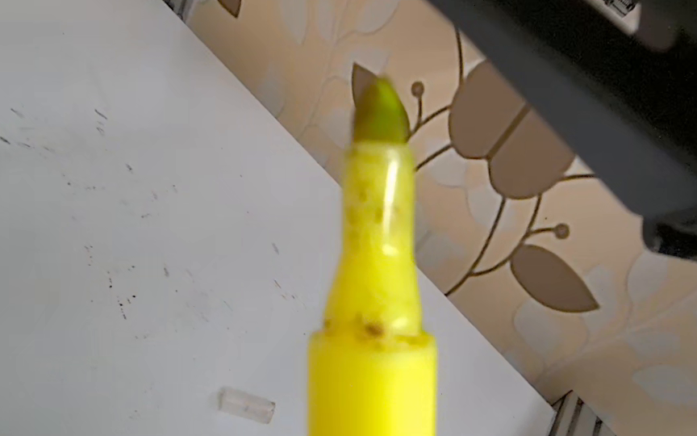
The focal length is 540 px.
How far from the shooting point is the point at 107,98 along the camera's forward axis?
21.48 inches

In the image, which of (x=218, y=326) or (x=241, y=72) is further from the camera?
(x=241, y=72)

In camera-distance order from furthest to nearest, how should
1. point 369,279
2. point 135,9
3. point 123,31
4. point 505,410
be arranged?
point 135,9, point 123,31, point 505,410, point 369,279

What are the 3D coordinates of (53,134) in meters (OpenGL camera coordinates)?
(-0.243, 0.060, -0.471)

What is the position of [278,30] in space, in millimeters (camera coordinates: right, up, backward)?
(-90, 225, -762)

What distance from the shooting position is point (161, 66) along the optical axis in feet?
2.097

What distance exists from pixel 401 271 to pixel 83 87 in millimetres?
554

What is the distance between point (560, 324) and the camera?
623 millimetres

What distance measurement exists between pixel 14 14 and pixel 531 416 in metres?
0.634

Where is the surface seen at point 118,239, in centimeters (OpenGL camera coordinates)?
(-17.6, -1.9, -42.5)

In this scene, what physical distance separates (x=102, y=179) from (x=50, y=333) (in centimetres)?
15.6

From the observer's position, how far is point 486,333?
67.5cm

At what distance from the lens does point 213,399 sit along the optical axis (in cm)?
36.4

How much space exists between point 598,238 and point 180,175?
0.442m

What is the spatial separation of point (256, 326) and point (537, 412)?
12.80 inches

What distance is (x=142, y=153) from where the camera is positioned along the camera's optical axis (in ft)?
1.688

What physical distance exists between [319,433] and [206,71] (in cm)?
67.7

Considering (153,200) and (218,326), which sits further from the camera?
(153,200)

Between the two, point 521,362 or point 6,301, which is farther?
point 521,362

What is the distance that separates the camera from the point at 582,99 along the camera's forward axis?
0.234 ft

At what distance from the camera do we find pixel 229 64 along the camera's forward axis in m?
0.815

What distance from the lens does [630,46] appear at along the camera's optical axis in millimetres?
71

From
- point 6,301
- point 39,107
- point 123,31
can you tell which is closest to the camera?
point 6,301
